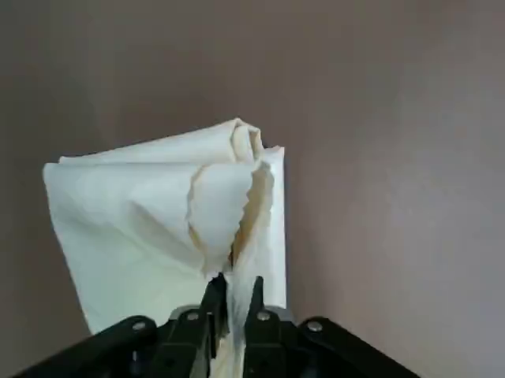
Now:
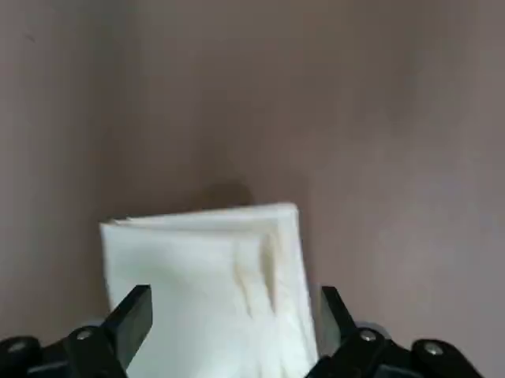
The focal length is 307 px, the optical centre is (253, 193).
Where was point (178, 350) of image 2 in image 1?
hidden
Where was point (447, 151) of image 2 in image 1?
[483, 71]
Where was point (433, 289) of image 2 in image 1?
[452, 248]
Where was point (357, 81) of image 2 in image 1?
out of view
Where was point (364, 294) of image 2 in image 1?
[369, 257]
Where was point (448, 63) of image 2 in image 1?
out of view
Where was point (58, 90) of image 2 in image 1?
out of view
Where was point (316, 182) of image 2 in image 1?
[311, 110]
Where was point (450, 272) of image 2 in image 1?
[474, 227]
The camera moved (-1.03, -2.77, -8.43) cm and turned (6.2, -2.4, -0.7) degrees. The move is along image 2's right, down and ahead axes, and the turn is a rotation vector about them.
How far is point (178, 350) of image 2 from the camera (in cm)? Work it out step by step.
Same point in image 1: hidden, so can't triangulate
Depth by eye ~ 32.2 cm
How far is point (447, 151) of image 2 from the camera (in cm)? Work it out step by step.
Same point in image 1: (483, 71)
Lens distortion: small
With the camera's turn undone = (483, 71) rotated by (-6.2, 2.4, 0.7) degrees = (496, 108)
Shift in x = 496 - 447 = 49 px
Pixels from centre = 496 - 253 = 243 px
Depth = (focal length * move right - pixels from centre * move ahead) / shift = (307 * (-1.03) - 243 * (-8.43)) / 49 = (-316.21 - (-2048.49)) / 49 = 1732.28 / 49 = 35.4 cm
